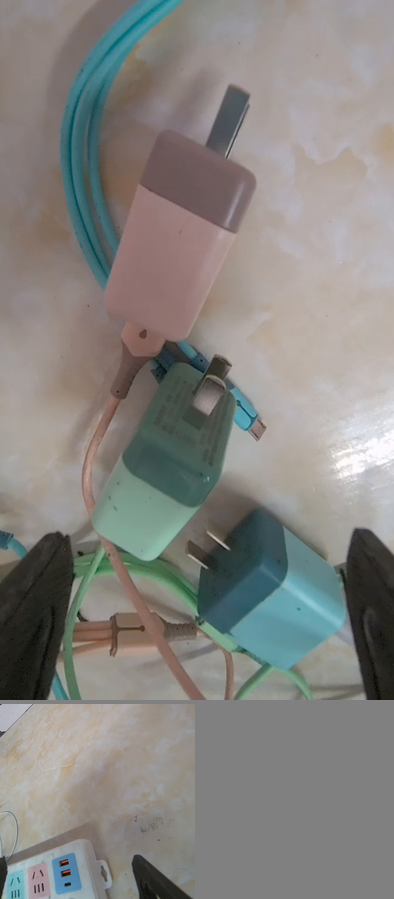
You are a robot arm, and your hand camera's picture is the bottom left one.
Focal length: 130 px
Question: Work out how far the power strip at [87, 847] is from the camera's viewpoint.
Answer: 0.157 meters

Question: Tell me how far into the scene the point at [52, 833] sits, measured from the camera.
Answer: 0.205 meters

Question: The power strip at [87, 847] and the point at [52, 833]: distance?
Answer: 0.076 meters

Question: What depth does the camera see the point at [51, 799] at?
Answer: 0.223 meters

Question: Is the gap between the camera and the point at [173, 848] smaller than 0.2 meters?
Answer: yes

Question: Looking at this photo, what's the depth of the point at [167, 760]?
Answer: 0.179 meters

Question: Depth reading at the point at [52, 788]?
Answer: 0.228 meters

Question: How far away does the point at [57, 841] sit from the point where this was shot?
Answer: 0.199 meters

